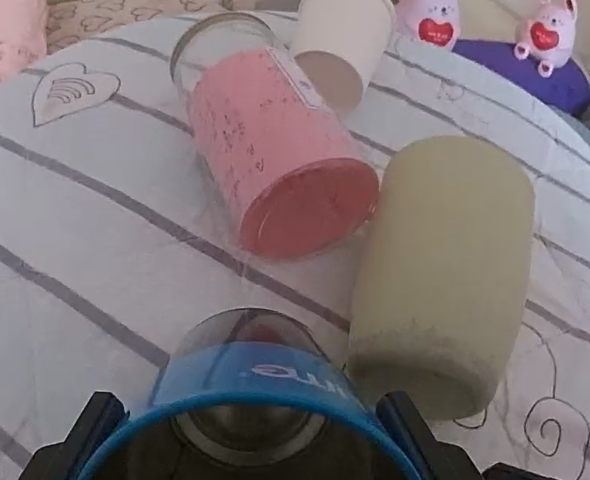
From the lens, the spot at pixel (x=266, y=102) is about 20 centimeters away.
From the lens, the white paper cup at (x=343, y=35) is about 28 centimeters away.
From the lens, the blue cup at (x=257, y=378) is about 8 centimeters away.
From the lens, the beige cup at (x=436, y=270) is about 16 centimeters away.
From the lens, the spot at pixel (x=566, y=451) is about 18 centimeters away.
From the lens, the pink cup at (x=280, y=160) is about 18 centimeters away.
